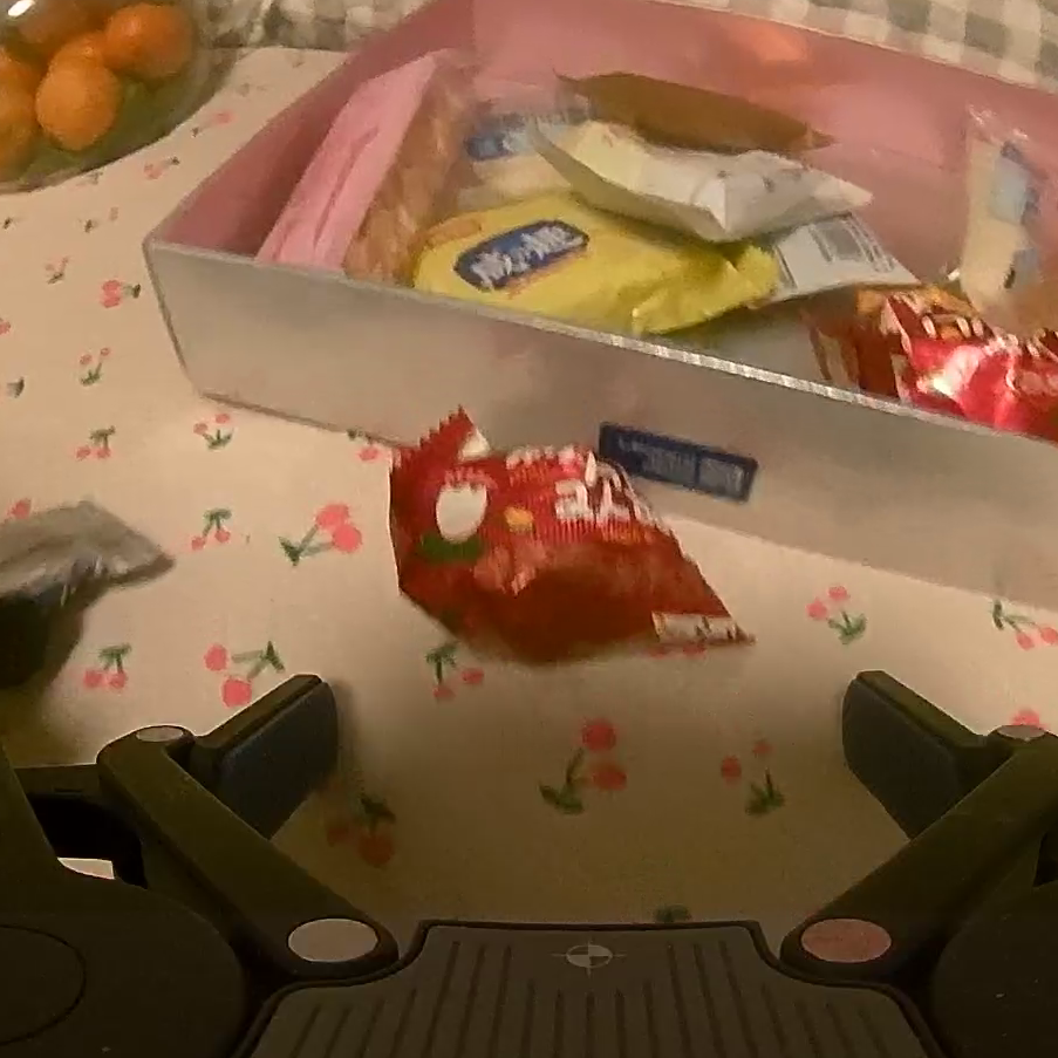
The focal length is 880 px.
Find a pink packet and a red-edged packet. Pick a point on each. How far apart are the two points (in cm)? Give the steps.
Pink packet: at (377, 182), depth ≈ 19.7 cm
Red-edged packet: at (533, 552), depth ≈ 13.9 cm
Gap across the image ≈ 9.2 cm
Depth gap = 19.7 - 13.9 = 5.8 cm
Total distance = √(gap across the image² + depth gap²) = √(9.2² + 5.8²) = 10.9 cm
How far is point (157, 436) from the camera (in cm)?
20.2
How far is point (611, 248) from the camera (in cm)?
20.8
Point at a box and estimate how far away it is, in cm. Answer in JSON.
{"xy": [839, 472], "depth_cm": 16.4}
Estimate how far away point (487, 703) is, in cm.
15.8
